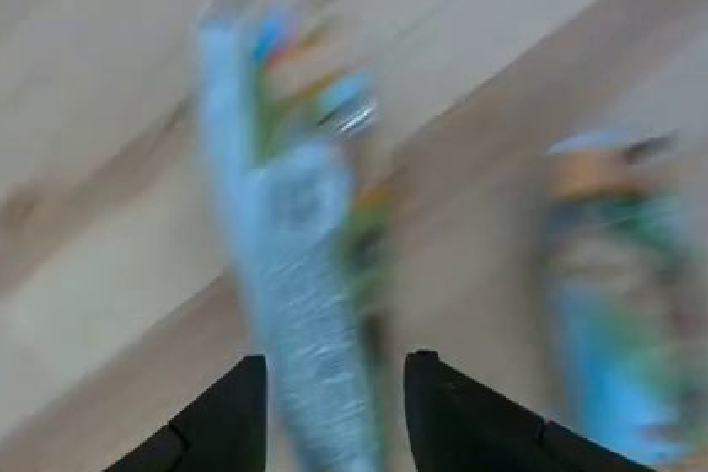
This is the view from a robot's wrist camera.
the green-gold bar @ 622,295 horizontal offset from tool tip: 0.077 m right.
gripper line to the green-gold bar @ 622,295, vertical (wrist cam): 0.003 m up.
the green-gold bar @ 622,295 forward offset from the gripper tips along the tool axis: 0.032 m.
